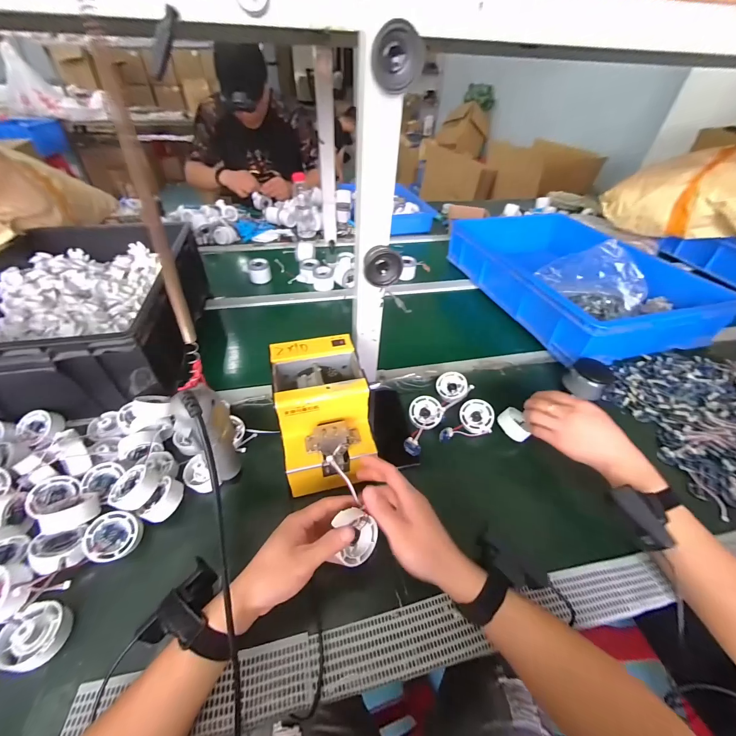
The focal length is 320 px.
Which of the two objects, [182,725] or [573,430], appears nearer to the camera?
[182,725]

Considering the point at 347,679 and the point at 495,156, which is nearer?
the point at 347,679

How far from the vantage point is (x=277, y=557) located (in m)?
0.321

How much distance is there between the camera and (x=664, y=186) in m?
0.947

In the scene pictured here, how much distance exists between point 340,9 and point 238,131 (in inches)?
48.65

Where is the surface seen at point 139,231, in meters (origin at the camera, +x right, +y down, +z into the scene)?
(-0.550, -0.330, 0.776)

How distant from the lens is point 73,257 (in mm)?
736

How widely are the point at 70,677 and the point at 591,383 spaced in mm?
812

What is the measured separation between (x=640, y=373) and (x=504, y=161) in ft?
6.989

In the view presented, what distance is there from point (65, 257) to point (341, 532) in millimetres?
861

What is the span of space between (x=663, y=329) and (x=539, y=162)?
1.852 m

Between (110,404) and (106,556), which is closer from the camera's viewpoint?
(106,556)

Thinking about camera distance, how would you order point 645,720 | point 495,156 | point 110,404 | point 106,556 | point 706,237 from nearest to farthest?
point 645,720 → point 106,556 → point 110,404 → point 706,237 → point 495,156

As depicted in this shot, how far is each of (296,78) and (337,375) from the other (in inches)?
56.15

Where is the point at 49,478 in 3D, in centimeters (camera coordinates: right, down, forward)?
(-42.9, 14.8, 43.4)

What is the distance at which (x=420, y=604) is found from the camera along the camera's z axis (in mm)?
372

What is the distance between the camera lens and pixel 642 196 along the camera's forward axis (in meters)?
0.990

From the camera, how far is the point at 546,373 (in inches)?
25.68

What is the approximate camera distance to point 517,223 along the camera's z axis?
0.967m

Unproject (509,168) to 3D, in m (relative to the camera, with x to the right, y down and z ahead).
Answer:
(0.962, -1.356, 2.187)

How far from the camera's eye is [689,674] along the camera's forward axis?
0.513m

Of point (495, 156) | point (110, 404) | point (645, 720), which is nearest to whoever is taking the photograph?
point (645, 720)

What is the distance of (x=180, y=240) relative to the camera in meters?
0.694
